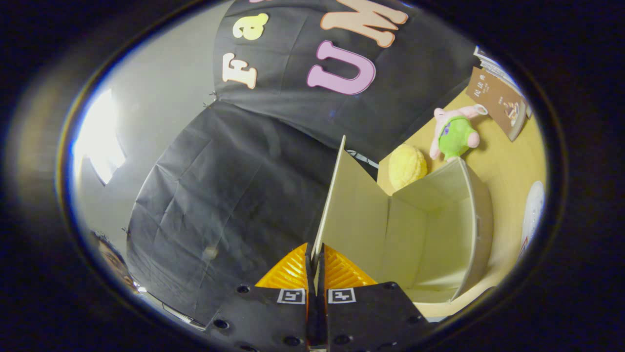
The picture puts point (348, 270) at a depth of 9.2 cm.
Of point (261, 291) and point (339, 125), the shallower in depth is point (261, 291).
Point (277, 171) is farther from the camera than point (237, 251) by 20.3 cm.
